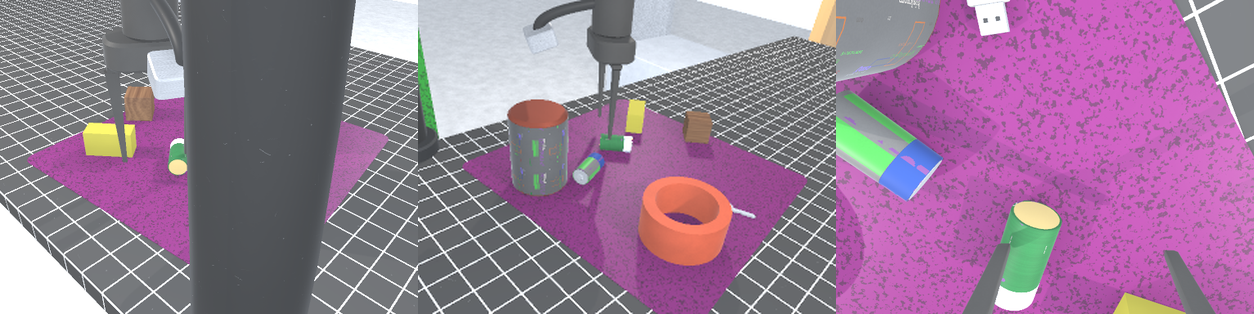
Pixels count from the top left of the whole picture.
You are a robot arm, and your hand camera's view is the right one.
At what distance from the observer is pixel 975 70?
0.161 meters

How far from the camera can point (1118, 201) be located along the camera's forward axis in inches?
7.01

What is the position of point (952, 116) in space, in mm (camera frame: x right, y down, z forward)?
(-44, -19, 169)

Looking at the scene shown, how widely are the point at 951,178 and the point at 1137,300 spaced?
125 millimetres

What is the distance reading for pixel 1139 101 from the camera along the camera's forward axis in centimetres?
15.9

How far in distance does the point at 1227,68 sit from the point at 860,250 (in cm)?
21.4

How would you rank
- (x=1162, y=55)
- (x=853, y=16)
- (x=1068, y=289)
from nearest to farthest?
(x=853, y=16), (x=1162, y=55), (x=1068, y=289)

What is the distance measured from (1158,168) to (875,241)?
0.524 feet

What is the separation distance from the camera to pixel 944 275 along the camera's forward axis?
0.203m

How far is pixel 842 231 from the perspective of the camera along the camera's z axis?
0.646ft

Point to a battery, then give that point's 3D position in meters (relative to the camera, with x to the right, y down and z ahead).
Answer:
(1027, 252), at (-0.008, 0.045, 0.162)

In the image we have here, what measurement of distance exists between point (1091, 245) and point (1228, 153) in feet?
0.284

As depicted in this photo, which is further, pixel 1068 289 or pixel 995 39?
pixel 1068 289

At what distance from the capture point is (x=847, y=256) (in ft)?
0.664

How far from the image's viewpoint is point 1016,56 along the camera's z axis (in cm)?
15.7

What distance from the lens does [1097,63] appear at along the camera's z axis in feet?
0.509

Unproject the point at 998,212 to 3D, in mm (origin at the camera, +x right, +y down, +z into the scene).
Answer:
(-25, 30, 186)

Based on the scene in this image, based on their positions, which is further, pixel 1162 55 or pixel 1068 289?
pixel 1068 289
